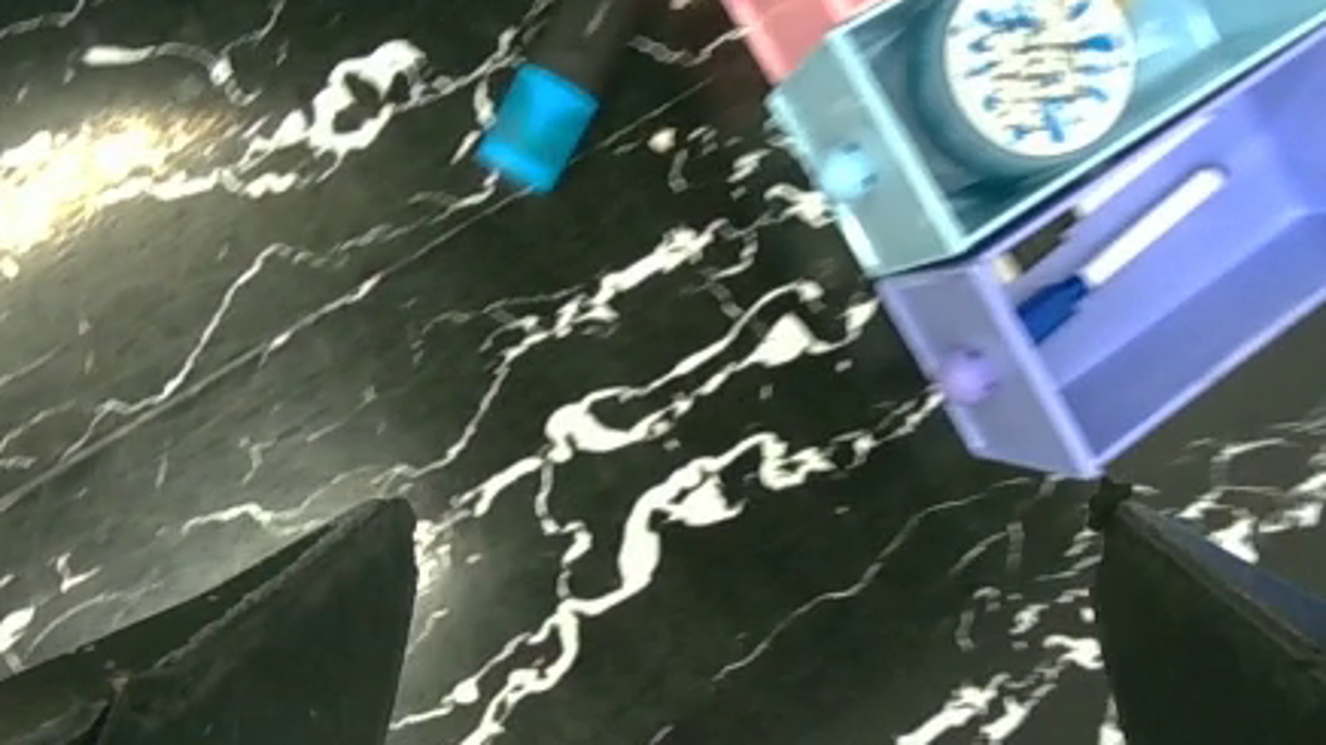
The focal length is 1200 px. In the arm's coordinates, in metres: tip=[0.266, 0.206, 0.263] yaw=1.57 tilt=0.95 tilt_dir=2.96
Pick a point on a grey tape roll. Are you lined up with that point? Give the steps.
Grey tape roll: pixel (1038, 59)
Going straight down, the gripper lands at: (577, 481)
Error right in the image ≈ 0.131 m
Error up in the image ≈ 0.125 m
Image right, in the arm's axes = (cos(yaw), sin(yaw)) = (cos(1.57), sin(1.57)) = (0.001, 1.000)
Image up, in the arm's axes = (-sin(yaw), cos(yaw)) = (-1.000, 0.001)
Move = error right × image right + error up × image up = 0.131 × (0.001, 1.000) + 0.125 × (-1.000, 0.001) = (-0.125, 0.131) m
Target = tip + move = (0.266, 0.206) + (-0.125, 0.131) = (0.141, 0.337) m
Length of the move = √((-0.125)² + 0.131²) = 0.181 m
Lined up (within 0.02 m)? 0.181 ≥ 0.02, so no
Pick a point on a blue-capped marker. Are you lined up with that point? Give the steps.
Blue-capped marker: pixel (1114, 256)
Going straight down, the gripper lands at: (577, 481)
Error right in the image ≈ 0.189 m
Error up in the image ≈ 0.076 m
Image right, in the arm's axes = (cos(yaw), sin(yaw)) = (cos(1.57), sin(1.57)) = (0.001, 1.000)
Image up, in the arm's axes = (-sin(yaw), cos(yaw)) = (-1.000, 0.001)
Move = error right × image right + error up × image up = 0.189 × (0.001, 1.000) + 0.076 × (-1.000, 0.001) = (-0.076, 0.189) m
Target = tip + move = (0.266, 0.206) + (-0.076, 0.189) = (0.190, 0.395) m
Length of the move = √((-0.076)² + 0.189²) = 0.204 m
Lined up (within 0.02 m)? 0.204 ≥ 0.02, so no
